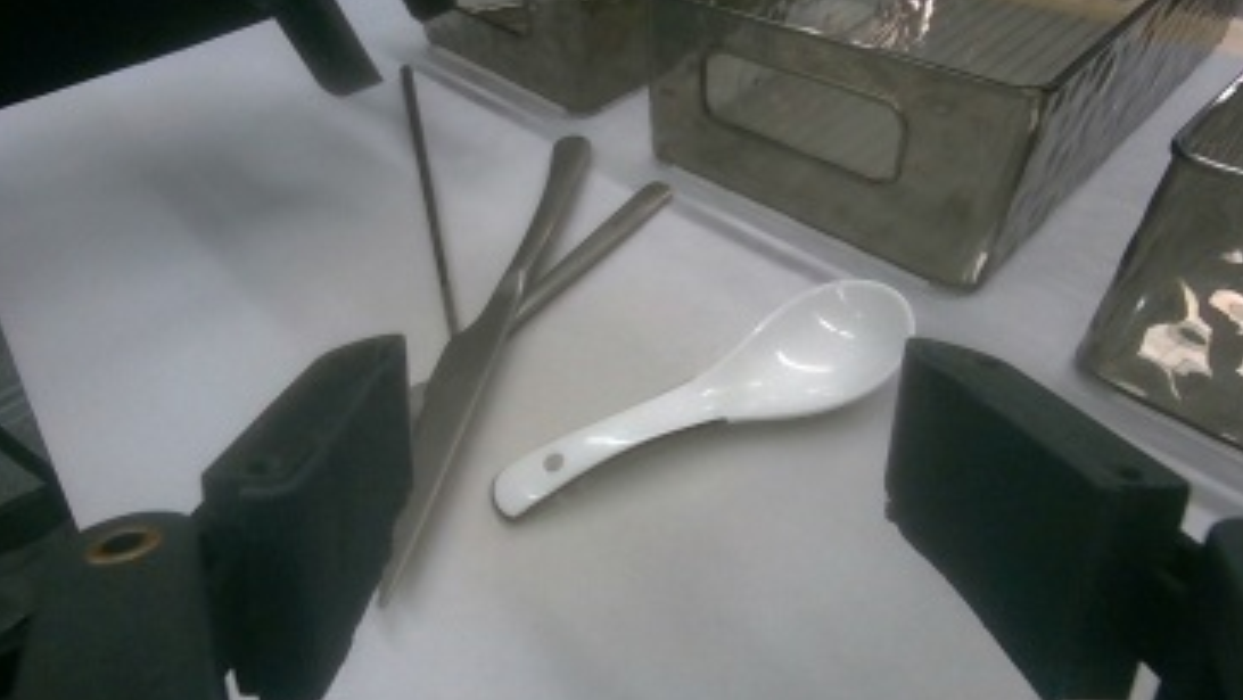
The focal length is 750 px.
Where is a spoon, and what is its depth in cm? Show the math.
Position in the image: (817, 356)
Edge pixels: (499, 511), (905, 308)
Apparent size = √((905 − 499)² + (511 − 308)²) = 454 px
Actual size ≈ 13.7 cm
Distance = focal length × actual size / apparent size = 750 × 13.7 / 454 = 22.6 cm
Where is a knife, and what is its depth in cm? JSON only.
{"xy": [469, 353], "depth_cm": 24.7}
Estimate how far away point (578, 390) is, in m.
0.243
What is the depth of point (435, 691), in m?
0.179
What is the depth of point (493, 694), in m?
0.177
